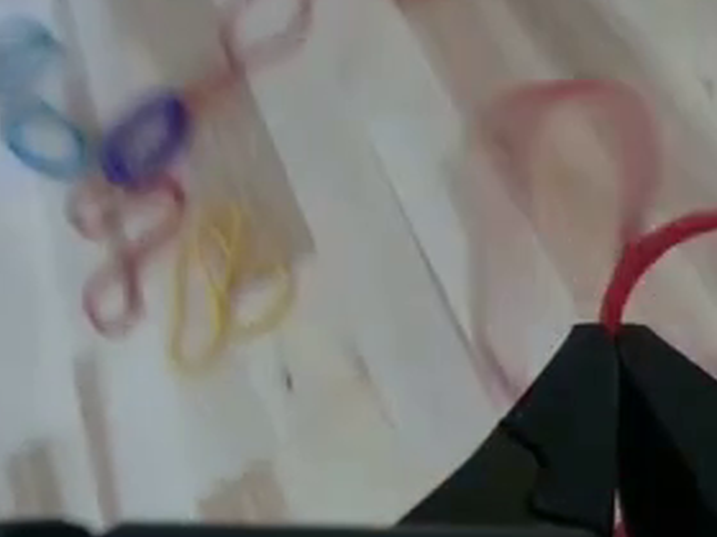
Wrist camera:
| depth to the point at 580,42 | 14.2 inches. |
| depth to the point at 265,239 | 16.0 inches. |
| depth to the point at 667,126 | 12.7 inches. |
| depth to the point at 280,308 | 15.2 inches. |
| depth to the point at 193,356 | 15.8 inches. |
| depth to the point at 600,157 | 13.1 inches. |
